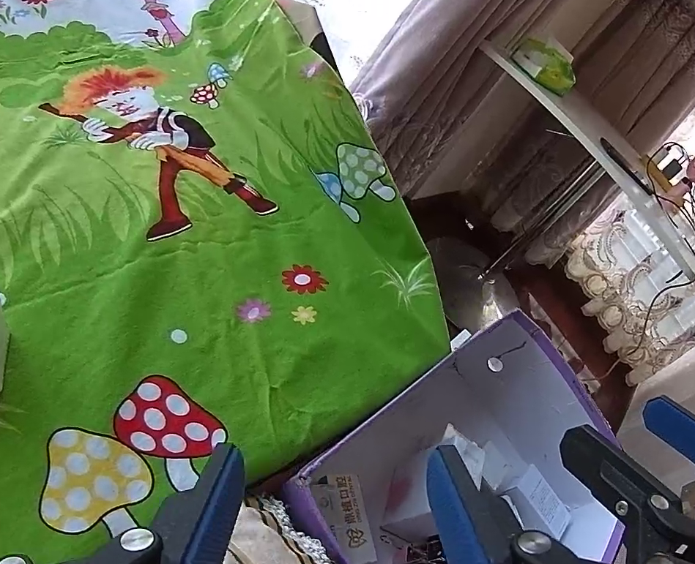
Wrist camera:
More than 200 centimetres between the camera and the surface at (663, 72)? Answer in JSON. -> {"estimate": false}
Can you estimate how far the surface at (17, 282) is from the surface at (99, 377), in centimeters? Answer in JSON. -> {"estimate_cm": 8.8}
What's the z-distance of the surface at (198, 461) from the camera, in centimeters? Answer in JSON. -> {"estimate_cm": 22.1}
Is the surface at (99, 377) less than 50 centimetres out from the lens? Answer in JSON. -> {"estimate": true}
